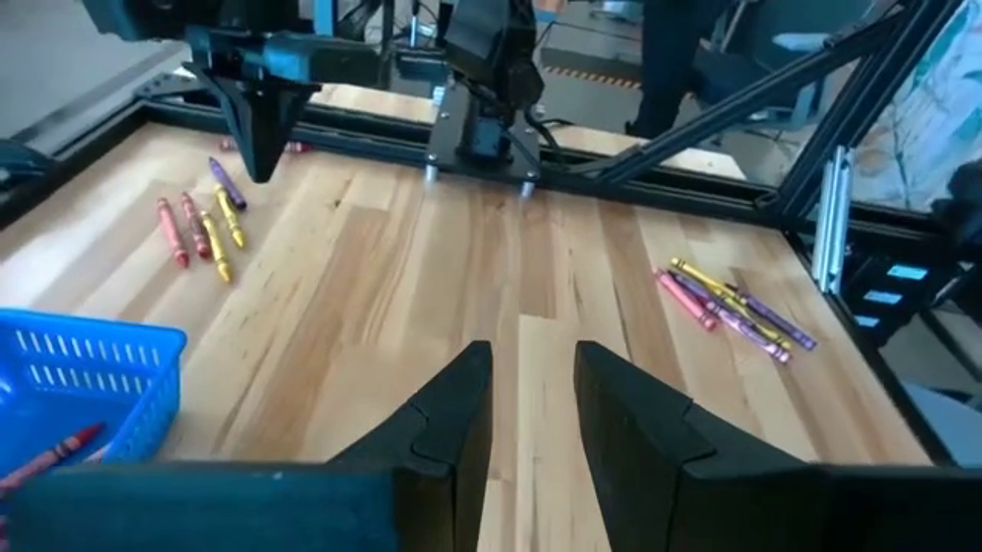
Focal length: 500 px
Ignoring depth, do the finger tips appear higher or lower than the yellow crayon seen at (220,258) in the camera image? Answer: lower
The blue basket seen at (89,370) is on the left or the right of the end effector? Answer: left
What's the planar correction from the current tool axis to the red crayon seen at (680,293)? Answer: 6.3 inches to the right and 4.4 inches down
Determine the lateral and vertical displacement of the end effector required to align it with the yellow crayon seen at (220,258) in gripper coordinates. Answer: 9.0 inches to the left and 2.5 inches down
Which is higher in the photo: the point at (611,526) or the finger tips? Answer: the finger tips
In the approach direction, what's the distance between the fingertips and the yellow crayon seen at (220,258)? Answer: 11.0 inches
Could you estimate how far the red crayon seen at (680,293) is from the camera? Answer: 18.1 inches
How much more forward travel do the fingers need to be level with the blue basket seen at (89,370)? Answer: 6.0 inches
